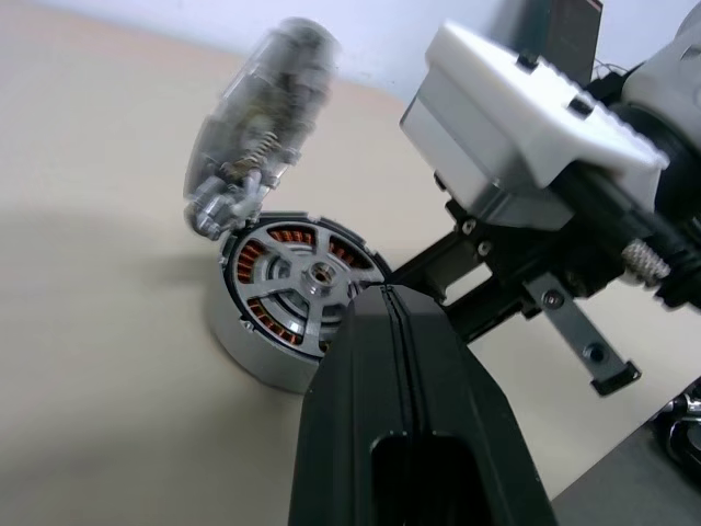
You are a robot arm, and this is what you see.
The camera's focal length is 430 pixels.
[request] depth of the lid at pixel 257,122
[reply] ~14.0 cm
[request] For this image, determine the depth of the point at 253,191.
[reply] ~16.8 cm
[request] Camera-to-point at 204,217 range?
[reply] ~16.2 cm
[request] So how far away from us is the point at 509,135 in this picture?
[reply] ~9.2 cm
